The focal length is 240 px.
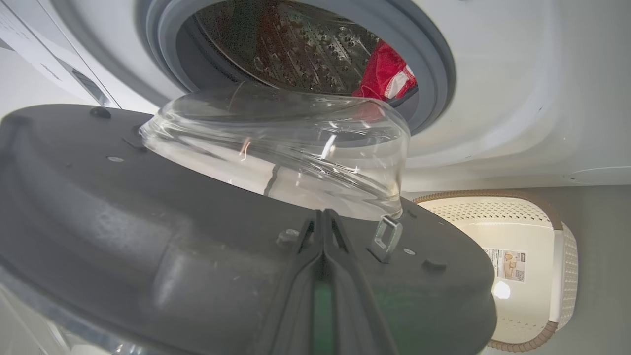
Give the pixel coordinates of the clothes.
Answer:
[382, 74]

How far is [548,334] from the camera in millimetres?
284

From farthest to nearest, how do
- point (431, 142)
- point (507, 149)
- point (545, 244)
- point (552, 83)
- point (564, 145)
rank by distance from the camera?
point (545, 244) → point (431, 142) → point (507, 149) → point (564, 145) → point (552, 83)

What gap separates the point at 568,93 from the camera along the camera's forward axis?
0.15 m

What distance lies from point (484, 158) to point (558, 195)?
205 mm

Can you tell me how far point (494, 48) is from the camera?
14.4 cm

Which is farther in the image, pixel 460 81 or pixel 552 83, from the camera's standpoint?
pixel 460 81

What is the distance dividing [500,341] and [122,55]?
0.57m

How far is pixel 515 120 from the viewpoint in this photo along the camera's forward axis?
217mm

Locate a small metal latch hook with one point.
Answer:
[387, 236]

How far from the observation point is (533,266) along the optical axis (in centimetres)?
39.5

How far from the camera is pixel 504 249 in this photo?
0.44 metres

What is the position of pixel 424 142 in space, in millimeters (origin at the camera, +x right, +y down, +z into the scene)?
(156, -48, 338)

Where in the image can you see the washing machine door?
(123, 222)

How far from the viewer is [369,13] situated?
13.9 centimetres

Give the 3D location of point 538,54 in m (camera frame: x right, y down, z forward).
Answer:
(0.133, -0.073, 0.135)

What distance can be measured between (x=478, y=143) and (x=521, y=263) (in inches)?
11.11

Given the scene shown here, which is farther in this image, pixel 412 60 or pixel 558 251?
pixel 558 251

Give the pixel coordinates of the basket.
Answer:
(557, 236)

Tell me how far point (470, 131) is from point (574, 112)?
107 millimetres

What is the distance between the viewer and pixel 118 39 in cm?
20.8
